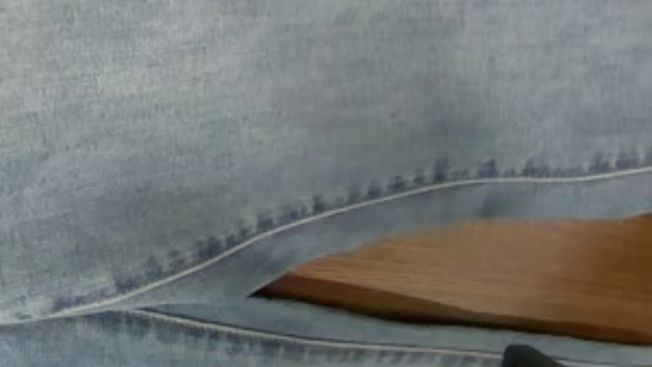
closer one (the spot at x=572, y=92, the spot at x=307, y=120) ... The spot at x=307, y=120
